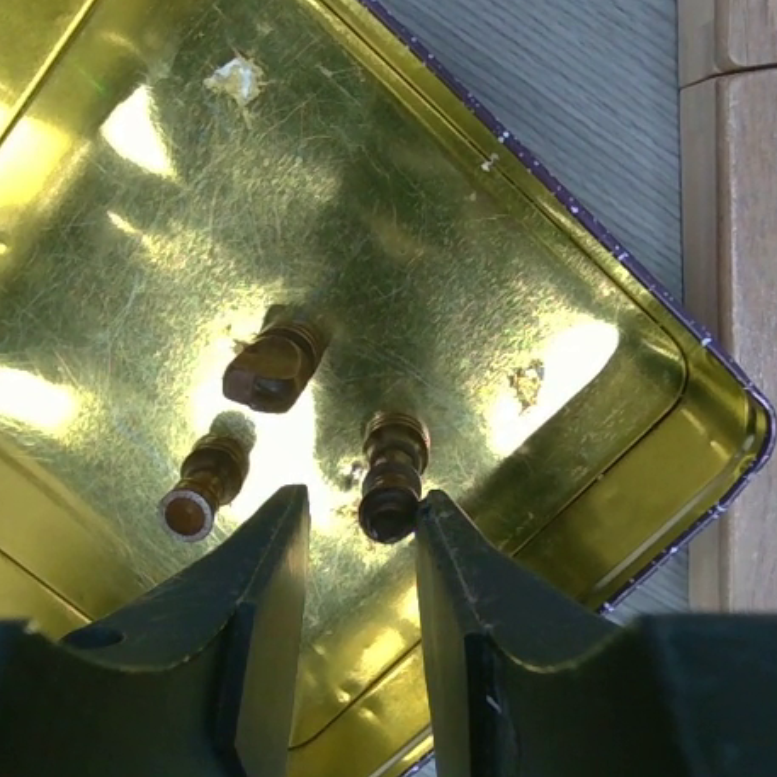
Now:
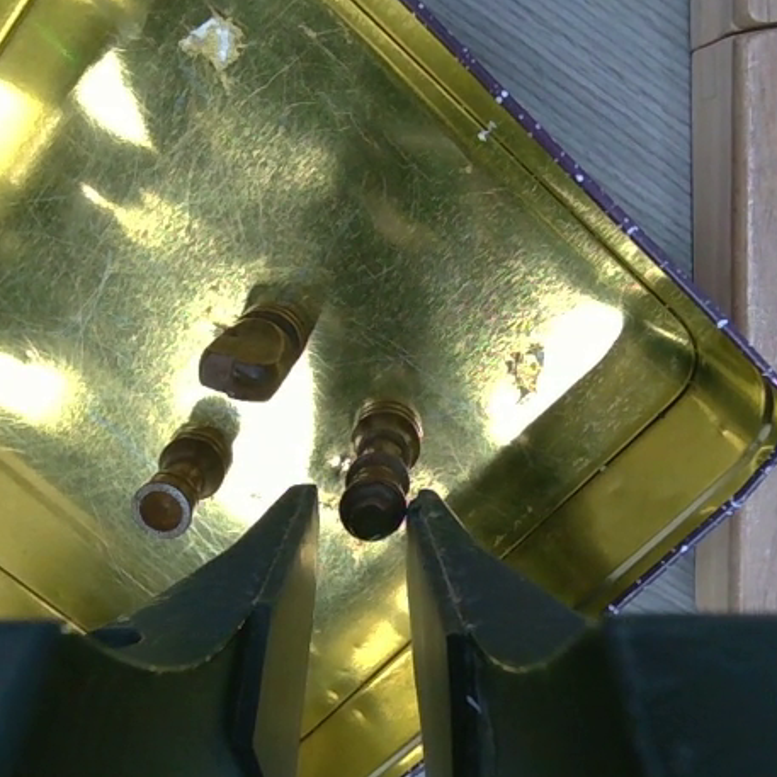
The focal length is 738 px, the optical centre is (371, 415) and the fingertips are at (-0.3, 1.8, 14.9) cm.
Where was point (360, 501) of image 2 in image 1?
[378, 506]
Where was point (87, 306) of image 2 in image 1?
[115, 324]
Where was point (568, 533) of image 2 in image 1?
[567, 537]
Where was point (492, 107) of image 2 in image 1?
[494, 143]
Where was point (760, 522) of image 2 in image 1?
[748, 527]
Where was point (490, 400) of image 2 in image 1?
[493, 412]
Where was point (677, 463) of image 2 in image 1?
[669, 471]
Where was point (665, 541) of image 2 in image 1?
[657, 544]
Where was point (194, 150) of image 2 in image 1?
[217, 179]
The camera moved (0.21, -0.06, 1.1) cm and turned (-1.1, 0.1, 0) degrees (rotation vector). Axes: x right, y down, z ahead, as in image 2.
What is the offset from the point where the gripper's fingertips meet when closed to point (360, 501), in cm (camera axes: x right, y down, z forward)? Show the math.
Match in image 1: (378, 506)
Lens distortion: small, but the point shifts too little to triangulate reliably
Estimated depth ≈ 14.0 cm
Right of the camera = (x - centre x) * depth / focal length = (360 - 371) * 14.0 / 738 = -0.2 cm
Down from the camera = (y - centre y) * depth / focal length = (501 - 415) * 14.0 / 738 = 1.6 cm
From the fingertips = (right, down, depth) - fingertips = (-0.2, 1.6, 14.0) - (-0.3, 1.8, 14.9) = (0.1, -0.2, -0.9) cm
Is that point where the fingertips would close? yes
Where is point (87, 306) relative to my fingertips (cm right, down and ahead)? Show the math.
Match in image 1: (115, 324)
Lens distortion: small
Corrected for the turn = (115, 324) rotated by (1.1, -0.1, 0) degrees = (113, 310)
Disparity in x = 113 - 87 = 26 px
Pixels from centre = 113 - 371 = -258 px
Depth = (focal length * move right - pixels from centre * move ahead) / disparity = (738 * 0.21 - (-258) * 1.1) / 26 = (154.98 - (-283.8)) / 26 = 438.78 / 26 = 16.9 cm
Right of the camera = (x - centre x) * depth / focal length = (87 - 371) * 16.9 / 738 = -6.5 cm
Down from the camera = (y - centre y) * depth / focal length = (306 - 415) * 16.9 / 738 = -2.5 cm
From the fingertips = (right, down, depth) - fingertips = (-6.5, -2.5, 16.9) - (-0.3, 1.8, 14.9) = (-6.2, -4.3, 2.0) cm
Is that point where the fingertips would close? no
